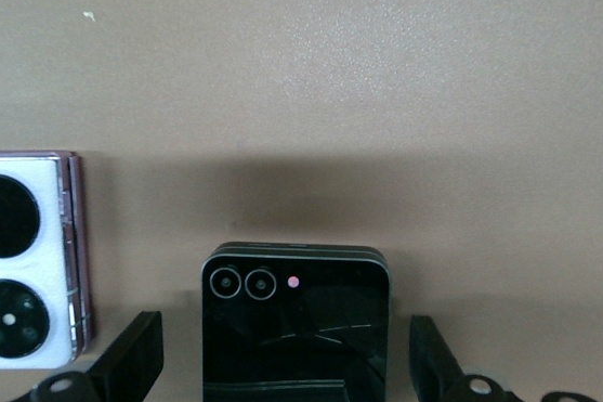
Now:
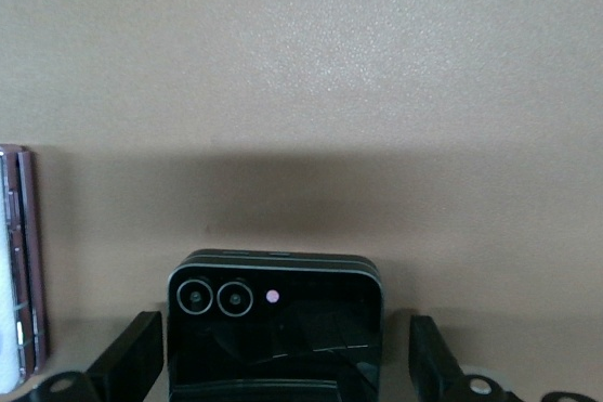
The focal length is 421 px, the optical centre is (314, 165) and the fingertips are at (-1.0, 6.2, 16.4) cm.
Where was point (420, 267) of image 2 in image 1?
[423, 256]
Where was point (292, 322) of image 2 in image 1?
[310, 304]
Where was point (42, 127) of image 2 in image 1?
[88, 134]
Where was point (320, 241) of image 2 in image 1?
[334, 234]
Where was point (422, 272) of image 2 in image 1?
[425, 261]
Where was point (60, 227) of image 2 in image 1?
[104, 222]
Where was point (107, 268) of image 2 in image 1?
[146, 259]
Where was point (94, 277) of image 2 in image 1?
[134, 267]
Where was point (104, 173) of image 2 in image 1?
[142, 175]
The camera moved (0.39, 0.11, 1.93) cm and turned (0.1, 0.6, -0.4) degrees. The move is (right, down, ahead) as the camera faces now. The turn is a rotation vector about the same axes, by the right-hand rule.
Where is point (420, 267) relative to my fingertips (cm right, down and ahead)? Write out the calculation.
In image 1: (423, 256)
Lens distortion: small, but there's too little parallax to triangulate reliably
Estimated depth ≈ 14.7 cm
Right of the camera = (x − centre x) × depth / focal length = (420 − 314) × 14.7 / 421 = 3.7 cm
Down from the camera = (y − centre y) × depth / focal length = (267 − 165) × 14.7 / 421 = 3.6 cm
From the fingertips = (right, down, depth) − fingertips = (3.7, 3.6, 14.7) − (-1.0, 6.2, 16.4) = (4.7, -2.6, -1.7) cm
Would closing now pinch that exact spot? no
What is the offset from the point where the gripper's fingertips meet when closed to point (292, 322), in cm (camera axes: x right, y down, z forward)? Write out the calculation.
In image 1: (310, 304)
Lens distortion: small
Without the rotation = (310, 304) rotated by (-0.1, -0.6, 0.4) degrees = (305, 305)
Parallax in y = 305 − 322 = -17 px
Pixels from centre = 305 − 165 = 140 px
Depth = (focal length × move down − pixels from centre × move ahead) / parallax = (421 × 0.11 − 140 × 1.93) / (-17) = (46.31 − 270.2) / (-17) = -223.89 / (-17) = 13.2 cm
Right of the camera = (x − centre x) × depth / focal length = (292 − 314) × 13.2 / 421 = -0.7 cm
Down from the camera = (y − centre y) × depth / focal length = (322 − 165) × 13.2 / 421 = 4.9 cm
From the fingertips = (right, down, depth) − fingertips = (-0.7, 4.9, 13.2) − (-1.0, 6.2, 16.4) = (0.3, -1.3, -3.2) cm
Would closing now pinch that exact spot? maybe
